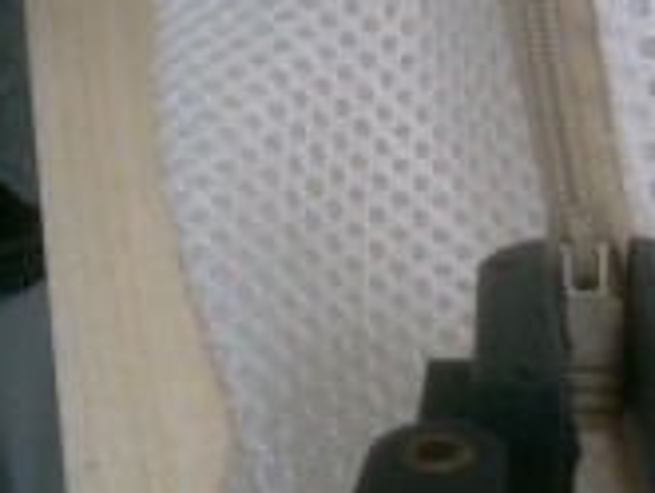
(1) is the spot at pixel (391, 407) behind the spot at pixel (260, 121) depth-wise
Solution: No.
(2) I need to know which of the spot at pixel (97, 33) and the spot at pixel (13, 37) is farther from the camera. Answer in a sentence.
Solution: My answer is the spot at pixel (13, 37).
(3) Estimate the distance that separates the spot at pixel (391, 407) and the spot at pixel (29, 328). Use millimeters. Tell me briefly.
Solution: roughly 136 millimetres
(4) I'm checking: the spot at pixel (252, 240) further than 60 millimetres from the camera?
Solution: Yes.
